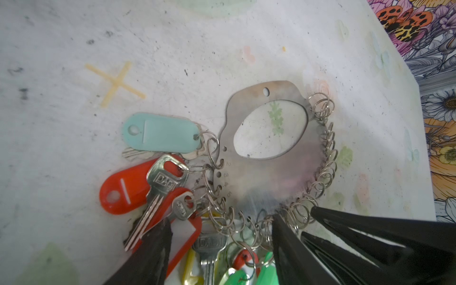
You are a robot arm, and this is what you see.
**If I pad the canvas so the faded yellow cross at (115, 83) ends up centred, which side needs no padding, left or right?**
Right

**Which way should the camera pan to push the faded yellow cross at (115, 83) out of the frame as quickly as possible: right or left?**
Right

